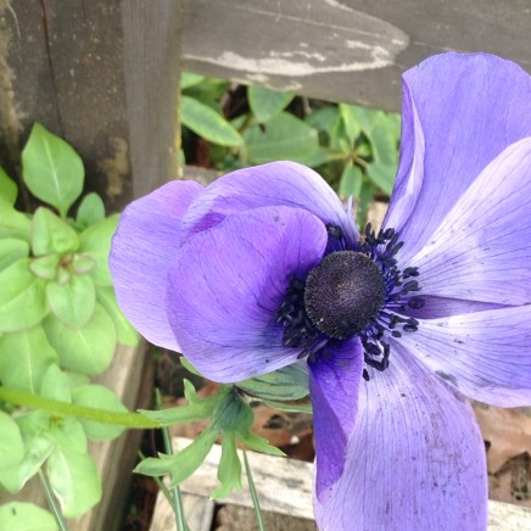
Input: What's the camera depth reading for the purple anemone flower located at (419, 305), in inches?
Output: 7.1
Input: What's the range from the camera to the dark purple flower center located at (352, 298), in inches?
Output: 6.5
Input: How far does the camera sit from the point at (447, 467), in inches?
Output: 6.7
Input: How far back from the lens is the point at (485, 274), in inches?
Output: 6.9
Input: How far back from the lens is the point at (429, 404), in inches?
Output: 6.9
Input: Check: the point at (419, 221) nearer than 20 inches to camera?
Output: yes
